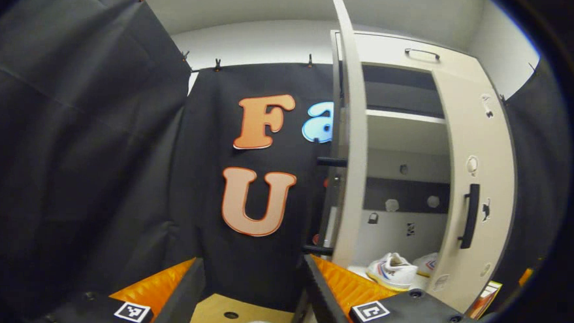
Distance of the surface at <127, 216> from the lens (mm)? The surface at <127, 216> sits about 570 millimetres away.
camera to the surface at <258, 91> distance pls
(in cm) Somewhere near 100.4 centimetres.
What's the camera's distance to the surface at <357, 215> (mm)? It's roughly 161 millimetres from the lens.
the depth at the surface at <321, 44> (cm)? 127.2 centimetres or so.
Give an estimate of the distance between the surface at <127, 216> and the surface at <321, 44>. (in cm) It comes to 161.3 centimetres.
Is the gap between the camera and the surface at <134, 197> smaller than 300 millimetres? No
